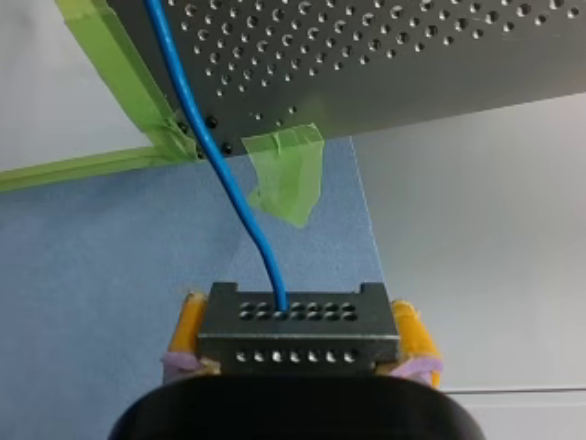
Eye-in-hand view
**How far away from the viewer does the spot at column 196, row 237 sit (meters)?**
It's 0.679 meters away.

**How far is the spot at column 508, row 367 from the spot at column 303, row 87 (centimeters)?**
Somewhere around 50.7 centimeters.

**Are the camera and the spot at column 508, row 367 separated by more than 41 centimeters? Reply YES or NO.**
YES

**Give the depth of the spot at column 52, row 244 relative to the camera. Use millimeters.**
Estimated at 689 millimeters.

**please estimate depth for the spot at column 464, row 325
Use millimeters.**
721 millimeters.

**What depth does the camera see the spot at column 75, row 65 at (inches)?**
Around 17.9 inches.

